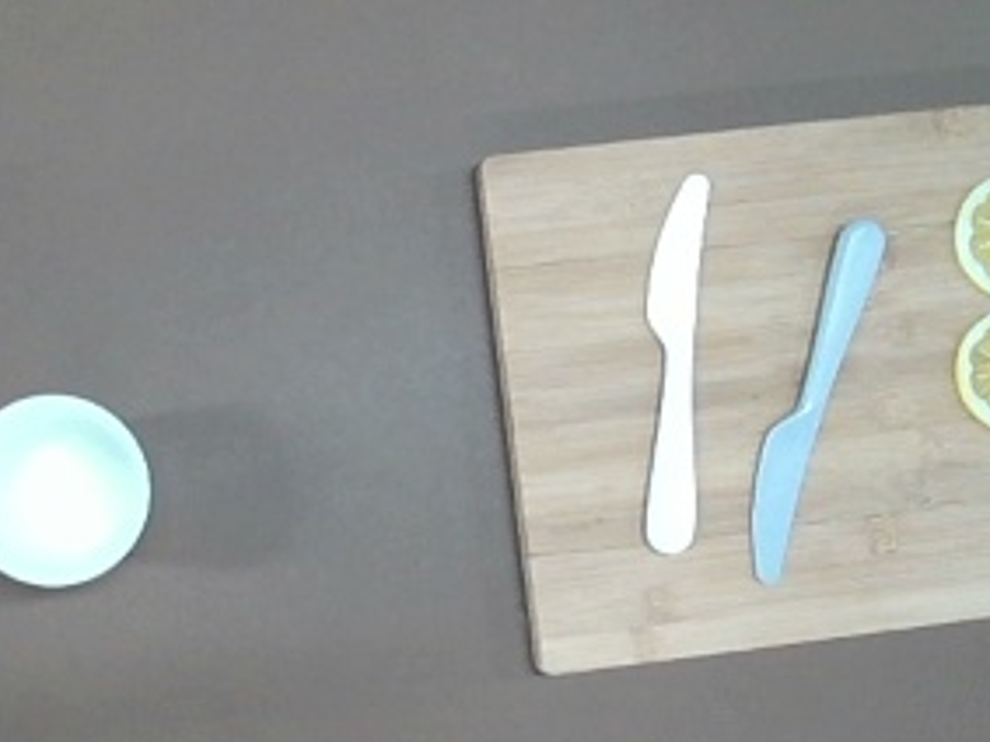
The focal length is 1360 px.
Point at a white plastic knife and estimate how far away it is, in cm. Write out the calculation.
Location: (855, 257)
Edge pixels: (754, 564), (864, 221)
Apparent span = √((864 - 754)² + (564 - 221)²) = 360 px
Actual span ≈ 16.4 cm
Distance from the camera = focal length × actual span / apparent span = 1360 × 16.4 / 360 = 62.0 cm
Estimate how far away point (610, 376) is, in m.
0.615
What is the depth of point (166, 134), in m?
0.617
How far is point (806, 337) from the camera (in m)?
0.619
